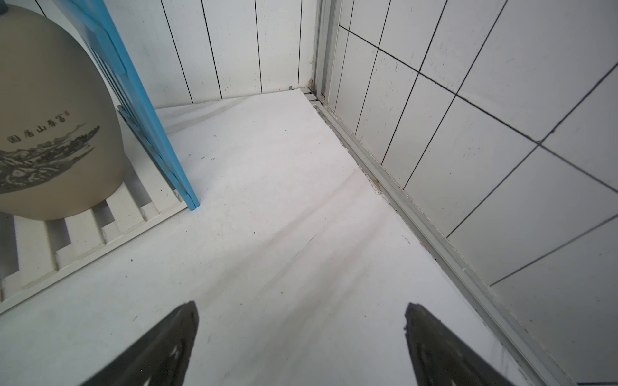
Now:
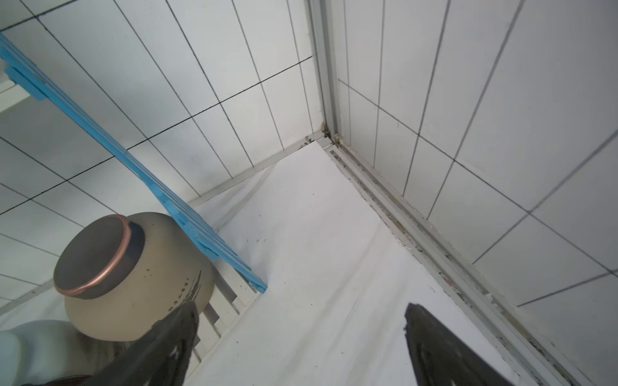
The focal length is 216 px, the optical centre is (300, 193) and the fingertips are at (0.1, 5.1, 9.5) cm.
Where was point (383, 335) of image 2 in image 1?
[341, 279]
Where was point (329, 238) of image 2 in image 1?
[294, 171]
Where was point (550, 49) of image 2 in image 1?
out of view
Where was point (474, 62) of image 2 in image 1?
out of view
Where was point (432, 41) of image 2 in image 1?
out of view
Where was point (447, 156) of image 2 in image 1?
[448, 91]
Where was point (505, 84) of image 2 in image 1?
out of view
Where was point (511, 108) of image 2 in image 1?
out of view
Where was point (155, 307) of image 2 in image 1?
out of view
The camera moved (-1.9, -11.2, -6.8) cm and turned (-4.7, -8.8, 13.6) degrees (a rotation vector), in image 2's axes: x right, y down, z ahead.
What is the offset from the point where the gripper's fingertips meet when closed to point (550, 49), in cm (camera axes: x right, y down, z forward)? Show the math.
Same point in image 1: out of view, so can't triangulate
Depth ≈ 14.2 cm
Right of the camera ≈ 16.5 cm
Down from the camera ≈ -8.8 cm
From the fingertips = (right, down, depth) - fingertips = (16.5, -8.8, 14.2) - (0.1, 5.1, 9.5) = (16.4, -13.9, 4.7) cm
If I closed now, would that point be between the fingertips? no
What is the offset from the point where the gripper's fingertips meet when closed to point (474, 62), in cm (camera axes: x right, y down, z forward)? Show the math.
Same point in image 1: out of view, so can't triangulate
Depth ≈ 18.5 cm
Right of the camera ≈ 14.9 cm
Down from the camera ≈ -10.5 cm
From the fingertips = (right, down, depth) - fingertips = (14.9, -10.5, 18.5) - (0.1, 5.1, 9.5) = (14.8, -15.6, 9.0) cm
If I closed now, would that point be between the fingertips? no
